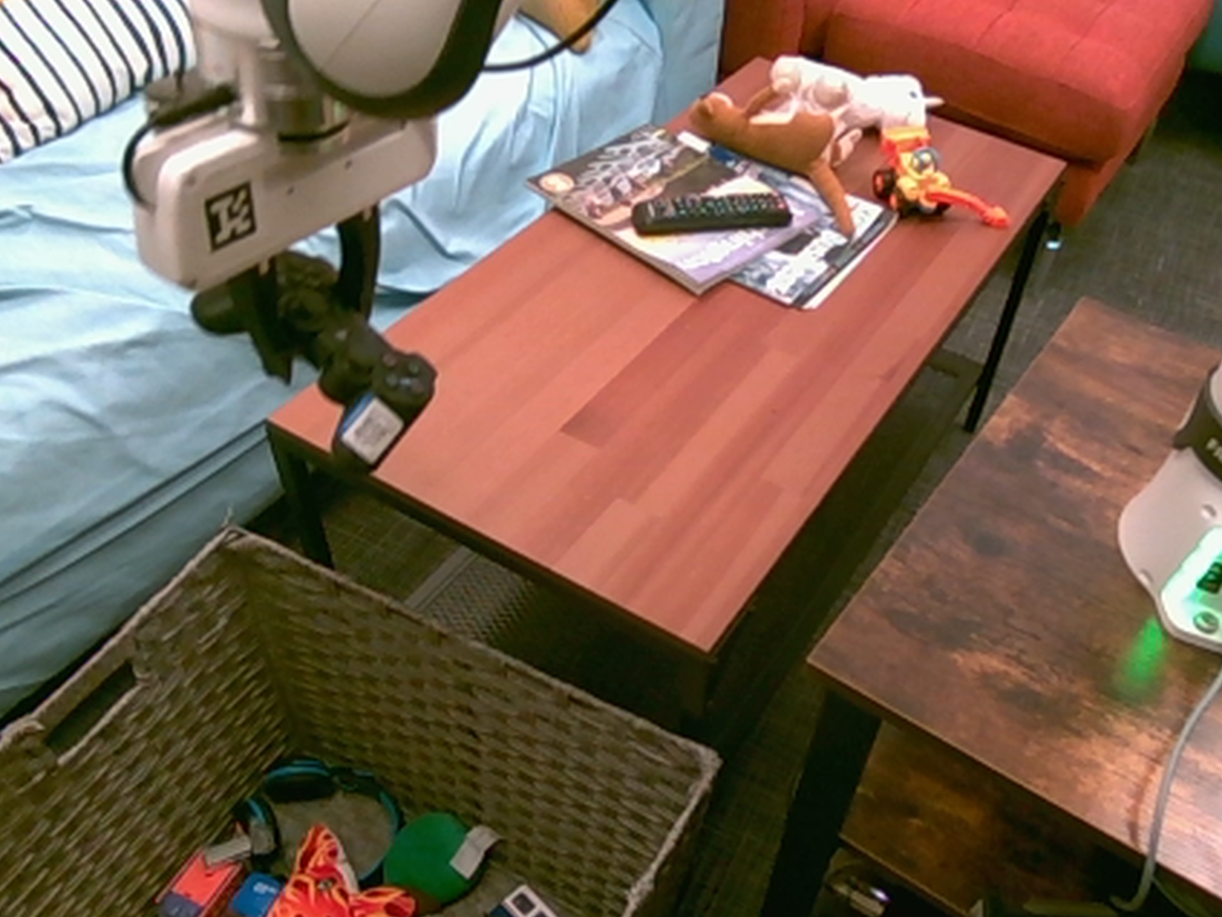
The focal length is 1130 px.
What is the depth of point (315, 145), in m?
0.616
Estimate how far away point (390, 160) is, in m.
0.688
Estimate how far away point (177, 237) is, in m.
0.581
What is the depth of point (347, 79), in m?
0.481
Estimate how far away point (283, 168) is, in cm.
62.3
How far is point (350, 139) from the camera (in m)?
0.656
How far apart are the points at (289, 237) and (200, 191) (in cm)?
7.1
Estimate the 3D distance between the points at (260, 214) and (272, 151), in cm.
3.5
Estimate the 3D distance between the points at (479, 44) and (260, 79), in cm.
15.9
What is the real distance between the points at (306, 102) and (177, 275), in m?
0.113
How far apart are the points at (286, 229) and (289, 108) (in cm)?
7.8
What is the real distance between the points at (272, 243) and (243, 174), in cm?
4.6
